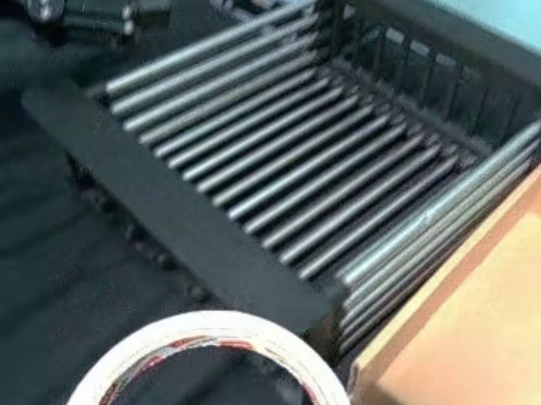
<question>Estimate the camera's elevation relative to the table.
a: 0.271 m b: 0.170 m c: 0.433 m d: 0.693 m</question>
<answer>a</answer>
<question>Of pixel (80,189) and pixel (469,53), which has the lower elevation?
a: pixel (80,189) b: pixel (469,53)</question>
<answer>a</answer>
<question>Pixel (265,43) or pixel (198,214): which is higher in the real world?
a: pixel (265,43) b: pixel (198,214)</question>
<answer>b</answer>
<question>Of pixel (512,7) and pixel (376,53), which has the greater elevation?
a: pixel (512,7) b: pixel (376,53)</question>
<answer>a</answer>
